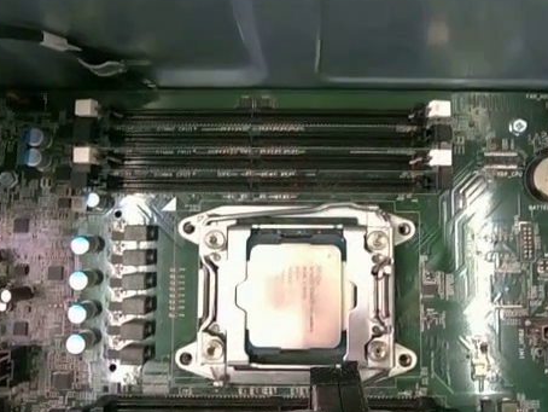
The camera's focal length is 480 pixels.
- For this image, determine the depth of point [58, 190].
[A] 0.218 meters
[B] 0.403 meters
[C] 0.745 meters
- A
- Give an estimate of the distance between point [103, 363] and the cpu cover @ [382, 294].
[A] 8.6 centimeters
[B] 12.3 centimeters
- B
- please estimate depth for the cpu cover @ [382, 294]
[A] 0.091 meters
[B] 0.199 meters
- B
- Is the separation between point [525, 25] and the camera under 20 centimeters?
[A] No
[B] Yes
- B
